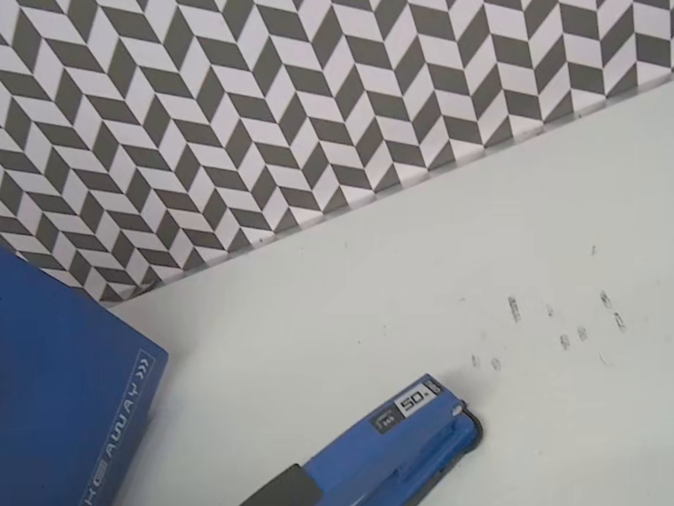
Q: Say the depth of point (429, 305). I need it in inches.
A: I'd estimate 15.5 in.
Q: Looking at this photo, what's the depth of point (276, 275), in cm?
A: It's about 48.3 cm away.
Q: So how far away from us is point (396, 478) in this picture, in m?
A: Around 0.283 m.
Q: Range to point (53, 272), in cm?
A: 58.2 cm or so.
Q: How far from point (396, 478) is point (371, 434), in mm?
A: Around 32 mm.
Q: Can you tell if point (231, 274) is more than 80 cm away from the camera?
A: no
